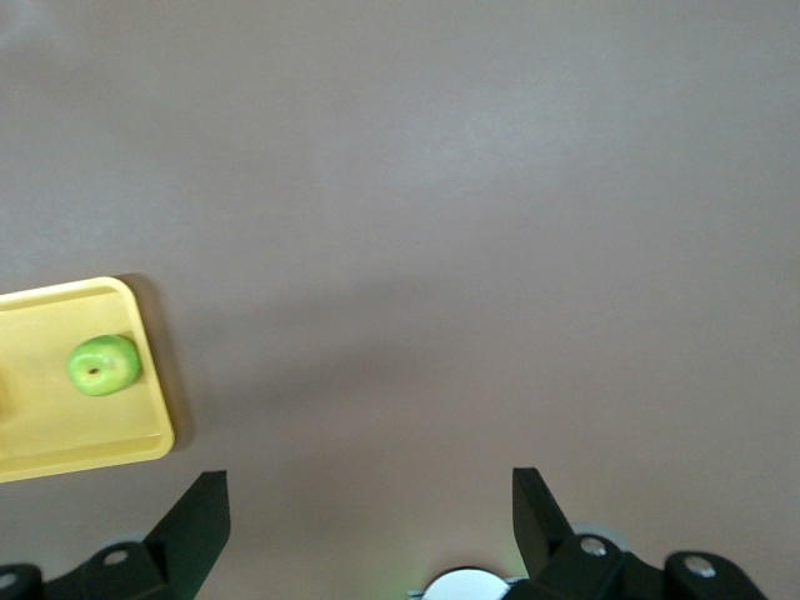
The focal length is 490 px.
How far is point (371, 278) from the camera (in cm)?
64.3
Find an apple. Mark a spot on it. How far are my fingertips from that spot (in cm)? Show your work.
Where the fingertips would meet: pixel (371, 478), depth ≈ 16.4 cm
Apple: pixel (104, 364), depth ≈ 61.1 cm
Ahead = object depth − fingertip depth = 61.1 − 16.4 = 44.7 cm
Right of the fingertips ≈ -36.9 cm
Down from the fingertips ≈ 2.0 cm
Straight-line distance = √(ahead² + right² + down²) = √(44.7² + (-36.9)² + 2.0²) = 58.0 cm
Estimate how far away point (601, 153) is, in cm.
59.9
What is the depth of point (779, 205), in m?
0.602
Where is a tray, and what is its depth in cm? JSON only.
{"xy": [89, 453], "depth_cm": 69.3}
